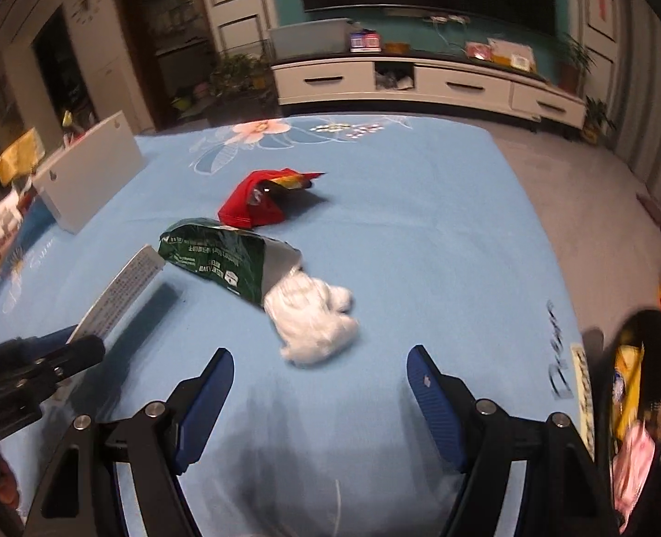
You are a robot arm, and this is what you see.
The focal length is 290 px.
depth at point [326, 137] = 13.6 inches
far object point [346, 150] vs point [377, 304] = Point [346, 150]
true distance point [447, 275] to point [346, 150] = 8.0 inches
